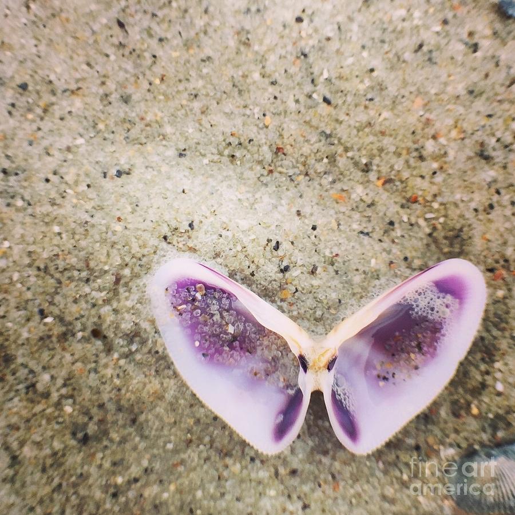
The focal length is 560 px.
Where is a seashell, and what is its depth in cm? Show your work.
Location: (336, 366)
Edge pixels: (169, 352), (464, 352)
Span in pixels = 464 − 169 = 295 px
Real span ≈ 2.4 cm
Depth = focal length × real span / span in pixels = 560 × 2.4 / 295 = 4.6 cm
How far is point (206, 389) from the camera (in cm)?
4.5
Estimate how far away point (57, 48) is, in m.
0.045
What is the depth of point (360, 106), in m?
0.046
